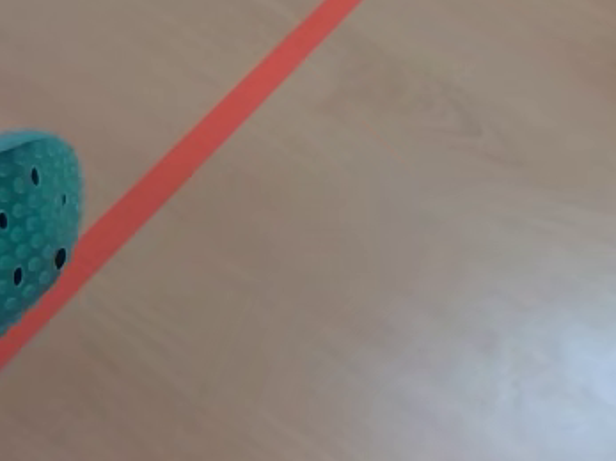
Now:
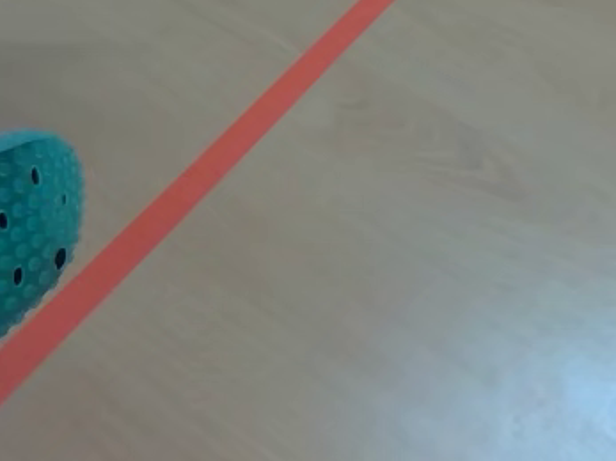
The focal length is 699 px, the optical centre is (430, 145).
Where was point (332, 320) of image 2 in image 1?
[332, 286]
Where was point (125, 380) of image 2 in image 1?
[125, 345]
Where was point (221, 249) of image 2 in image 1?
[220, 216]
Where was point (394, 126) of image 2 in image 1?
[394, 94]
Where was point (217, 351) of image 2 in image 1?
[217, 317]
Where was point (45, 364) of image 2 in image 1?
[45, 329]
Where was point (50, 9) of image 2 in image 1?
out of view
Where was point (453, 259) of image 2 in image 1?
[452, 227]
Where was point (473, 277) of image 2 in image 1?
[472, 245]
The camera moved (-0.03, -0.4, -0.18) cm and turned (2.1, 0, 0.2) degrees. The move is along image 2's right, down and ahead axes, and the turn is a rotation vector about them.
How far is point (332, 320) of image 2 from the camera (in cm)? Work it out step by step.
Match in image 1: (332, 286)
Lens distortion: small
With the camera's turn undone = (332, 286) rotated by (-2.1, 0, -0.2) degrees = (332, 313)
Shift in y = 313 − 320 = -7 px, too small to triangulate
Estimated depth ≈ 35.4 cm
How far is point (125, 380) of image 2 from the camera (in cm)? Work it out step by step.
Match in image 1: (125, 345)
Lens distortion: small
With the camera's turn undone = (125, 345) rotated by (-2.1, 0, -0.2) degrees = (122, 374)
Shift in y = 374 − 380 = -6 px, too small to triangulate
Estimated depth ≈ 32.0 cm
